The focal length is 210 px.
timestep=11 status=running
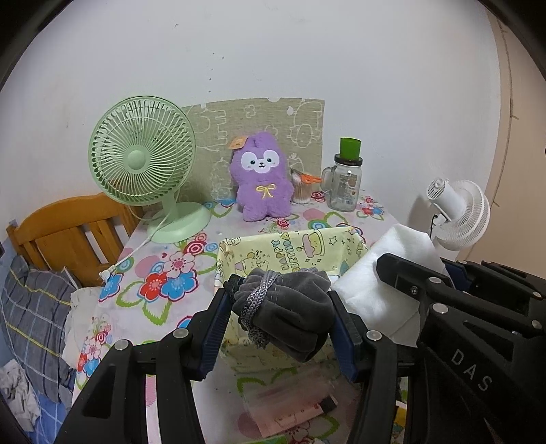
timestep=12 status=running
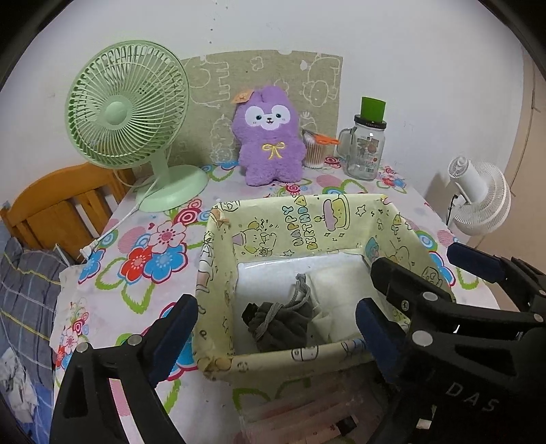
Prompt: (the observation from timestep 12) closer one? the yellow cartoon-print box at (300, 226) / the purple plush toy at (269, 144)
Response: the yellow cartoon-print box

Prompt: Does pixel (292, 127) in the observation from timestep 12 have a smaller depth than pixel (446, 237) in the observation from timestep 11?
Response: yes

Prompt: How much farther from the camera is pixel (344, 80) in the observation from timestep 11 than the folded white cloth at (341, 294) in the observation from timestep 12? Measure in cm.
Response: 24.0 cm

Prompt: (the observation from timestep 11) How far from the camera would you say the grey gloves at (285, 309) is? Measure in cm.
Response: approx. 9.4 cm

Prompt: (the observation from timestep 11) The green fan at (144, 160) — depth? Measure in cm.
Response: approx. 28.6 cm

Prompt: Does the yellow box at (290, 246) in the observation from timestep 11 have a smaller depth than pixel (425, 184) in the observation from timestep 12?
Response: yes

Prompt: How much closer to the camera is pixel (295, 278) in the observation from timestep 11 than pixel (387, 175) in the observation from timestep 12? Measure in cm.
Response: 34.8 cm

